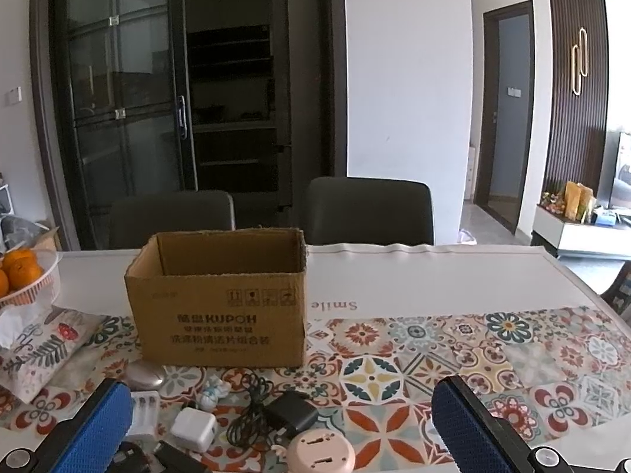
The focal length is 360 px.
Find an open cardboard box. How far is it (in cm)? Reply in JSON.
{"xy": [220, 301], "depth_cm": 44.3}
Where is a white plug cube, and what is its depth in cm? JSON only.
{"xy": [193, 427], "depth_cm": 38.0}
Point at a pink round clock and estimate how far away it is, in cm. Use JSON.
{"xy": [323, 457], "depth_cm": 33.4}
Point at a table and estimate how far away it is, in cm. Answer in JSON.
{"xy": [452, 277], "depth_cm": 70.8}
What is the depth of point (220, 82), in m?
2.71
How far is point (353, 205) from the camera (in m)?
1.01
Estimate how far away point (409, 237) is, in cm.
98.8
